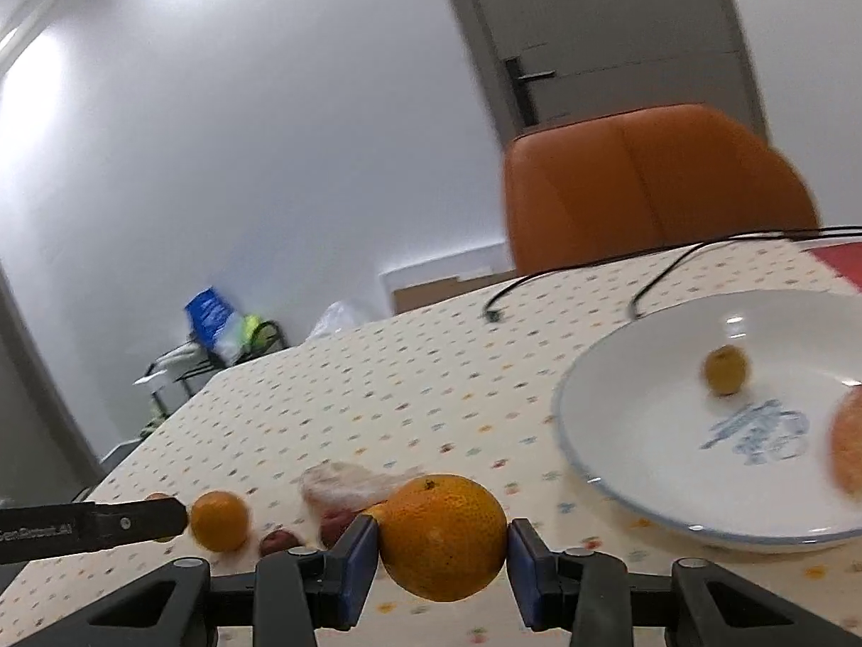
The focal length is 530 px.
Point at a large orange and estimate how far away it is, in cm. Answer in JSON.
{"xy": [444, 526], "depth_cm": 12.9}
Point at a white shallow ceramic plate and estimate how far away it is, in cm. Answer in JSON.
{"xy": [735, 471], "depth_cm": 21.5}
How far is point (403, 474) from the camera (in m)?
0.308
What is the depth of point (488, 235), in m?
1.713
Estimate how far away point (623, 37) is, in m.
1.291
